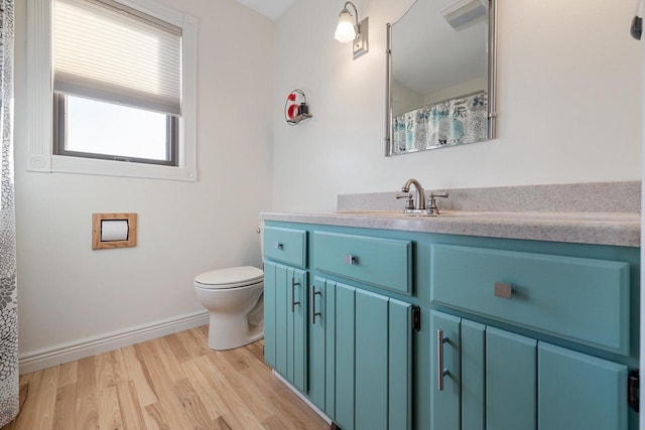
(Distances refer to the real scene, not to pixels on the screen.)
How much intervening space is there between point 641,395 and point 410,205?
2.71 feet

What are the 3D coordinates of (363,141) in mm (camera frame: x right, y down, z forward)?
(246, -443, 1578)

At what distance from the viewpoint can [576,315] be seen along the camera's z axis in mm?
486

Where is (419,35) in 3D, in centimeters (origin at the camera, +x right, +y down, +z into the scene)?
(49, -90, 131)

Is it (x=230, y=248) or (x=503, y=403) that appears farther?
(x=230, y=248)

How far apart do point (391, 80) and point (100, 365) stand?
2.29 meters

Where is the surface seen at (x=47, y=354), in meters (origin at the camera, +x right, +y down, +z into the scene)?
(-1.53, 0.78, 1.46)

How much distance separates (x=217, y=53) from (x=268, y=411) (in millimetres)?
2376

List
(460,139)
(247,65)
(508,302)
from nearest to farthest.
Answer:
1. (508,302)
2. (460,139)
3. (247,65)

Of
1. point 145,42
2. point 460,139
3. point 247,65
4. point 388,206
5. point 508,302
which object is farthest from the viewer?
point 247,65

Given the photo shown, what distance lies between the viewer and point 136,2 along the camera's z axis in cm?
170

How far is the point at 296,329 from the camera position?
1.12m

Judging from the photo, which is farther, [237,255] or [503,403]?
[237,255]

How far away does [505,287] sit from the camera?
0.56 metres

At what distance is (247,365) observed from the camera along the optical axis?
150 cm

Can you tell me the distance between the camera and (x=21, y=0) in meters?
1.39

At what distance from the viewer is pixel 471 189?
3.67 ft

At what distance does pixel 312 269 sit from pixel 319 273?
0.04m

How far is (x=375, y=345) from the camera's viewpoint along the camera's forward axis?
0.83m

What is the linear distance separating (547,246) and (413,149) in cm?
90

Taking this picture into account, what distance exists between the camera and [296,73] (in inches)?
82.0

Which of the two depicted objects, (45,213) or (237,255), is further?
(237,255)

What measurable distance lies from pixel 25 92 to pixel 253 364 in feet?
6.32
